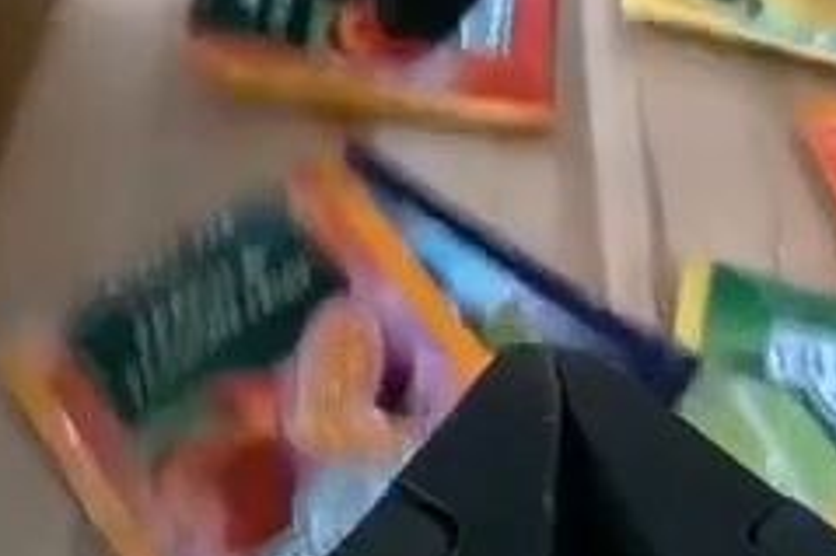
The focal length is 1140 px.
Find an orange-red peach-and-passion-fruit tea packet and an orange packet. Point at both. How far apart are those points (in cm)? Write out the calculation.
Orange-red peach-and-passion-fruit tea packet: at (243, 379), depth ≈ 18.2 cm
Orange packet: at (285, 43), depth ≈ 23.0 cm
Difference in the image plane ≈ 6.1 cm
Depth difference = 23.0 - 18.2 = 4.8 cm
Distance = sqrt(difference in the image plane^2 + depth difference^2) = sqrt(6.1^2 + 4.8^2) = 7.8 cm
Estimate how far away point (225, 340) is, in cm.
18.5
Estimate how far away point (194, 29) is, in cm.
22.9
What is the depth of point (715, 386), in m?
0.196
